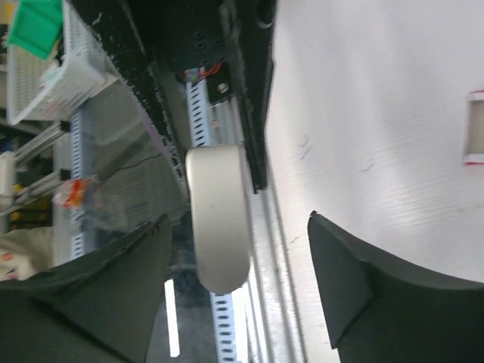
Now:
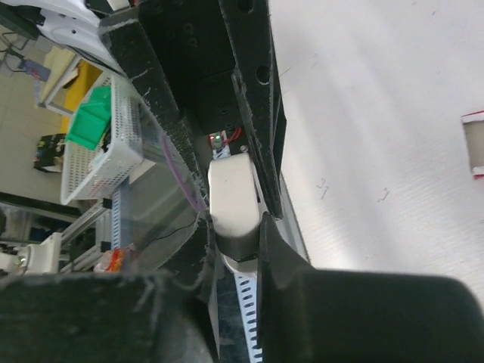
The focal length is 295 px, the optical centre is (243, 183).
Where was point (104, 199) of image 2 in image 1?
[62, 121]
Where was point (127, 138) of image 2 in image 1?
[85, 52]
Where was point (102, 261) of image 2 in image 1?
[62, 191]
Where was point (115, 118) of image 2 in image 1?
[68, 25]
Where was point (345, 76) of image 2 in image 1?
[350, 15]
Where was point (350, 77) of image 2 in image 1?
[356, 18]
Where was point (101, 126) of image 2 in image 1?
[53, 31]
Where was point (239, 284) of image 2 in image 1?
hidden
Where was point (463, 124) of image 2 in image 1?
[471, 102]
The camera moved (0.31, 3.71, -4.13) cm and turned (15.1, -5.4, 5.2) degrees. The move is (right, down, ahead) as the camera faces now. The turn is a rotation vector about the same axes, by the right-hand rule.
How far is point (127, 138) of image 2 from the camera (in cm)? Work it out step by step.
Match in image 1: (85, 52)
Lens distortion: small
Corrected for the turn = (85, 52) rotated by (-15.1, 5.4, -5.2) degrees = (122, 152)
Parallax in y = 152 - 138 = 14 px
Pixels from centre = 152 - 183 = -31 px
Depth = (focal length * move down - pixels from centre * move ahead) / parallax = (295 * 3.71 - (-31) * (-4.13)) / 14 = (1094.45 - 128.03) / 14 = 966.42 / 14 = 69.0 cm
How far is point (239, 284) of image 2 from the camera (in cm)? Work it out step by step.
Match in image 1: hidden, so can't triangulate
Depth ~ 45.5 cm
